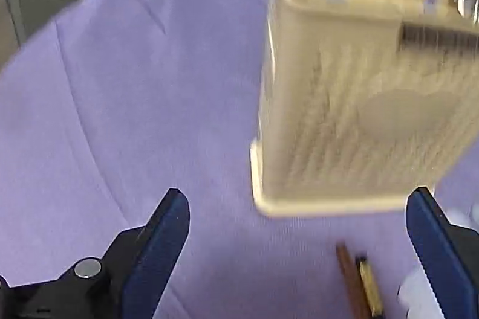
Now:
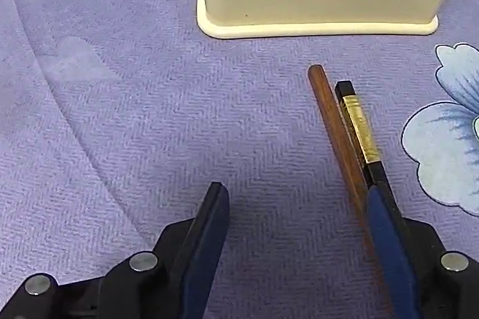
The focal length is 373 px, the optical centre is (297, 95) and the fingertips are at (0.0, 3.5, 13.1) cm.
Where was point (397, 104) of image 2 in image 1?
[397, 265]
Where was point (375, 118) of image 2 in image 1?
[381, 277]
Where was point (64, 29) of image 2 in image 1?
[141, 191]
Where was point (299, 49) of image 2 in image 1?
[330, 226]
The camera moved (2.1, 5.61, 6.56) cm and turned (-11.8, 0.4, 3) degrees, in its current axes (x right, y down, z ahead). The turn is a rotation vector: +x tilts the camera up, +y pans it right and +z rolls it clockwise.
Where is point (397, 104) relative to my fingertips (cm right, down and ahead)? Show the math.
Match in image 1: (397, 265)
Lens distortion: too large to triangulate
Depth ≈ 16.6 cm
Right of the camera = (x - centre x) × depth / focal length = (397 - 297) × 16.6 / 373 = 4.5 cm
Down from the camera = (y - centre y) × depth / focal length = (104 - 95) × 16.6 / 373 = 0.4 cm
From the fingertips = (right, down, depth) - fingertips = (4.5, 0.4, 16.6) - (0.0, 3.5, 13.1) = (4.5, -3.1, 3.5) cm
Between the fingers? no
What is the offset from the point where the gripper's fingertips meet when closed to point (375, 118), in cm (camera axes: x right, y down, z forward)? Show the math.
Match in image 1: (381, 277)
Lens distortion: too large to triangulate
Depth ≈ 15.9 cm
Right of the camera = (x - centre x) × depth / focal length = (375 - 297) × 15.9 / 373 = 3.3 cm
Down from the camera = (y - centre y) × depth / focal length = (118 - 95) × 15.9 / 373 = 1.0 cm
From the fingertips = (right, down, depth) - fingertips = (3.3, 1.0, 15.9) - (0.0, 3.5, 13.1) = (3.3, -2.5, 2.8) cm
Between the fingers? no
